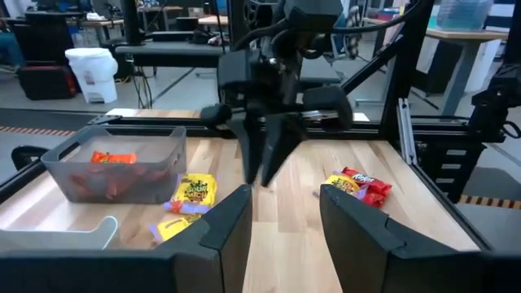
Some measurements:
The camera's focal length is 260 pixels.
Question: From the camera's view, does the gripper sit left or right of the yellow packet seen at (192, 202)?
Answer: Right

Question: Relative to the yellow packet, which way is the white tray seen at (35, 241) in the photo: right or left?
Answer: Left

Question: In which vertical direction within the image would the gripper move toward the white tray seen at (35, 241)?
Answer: Down

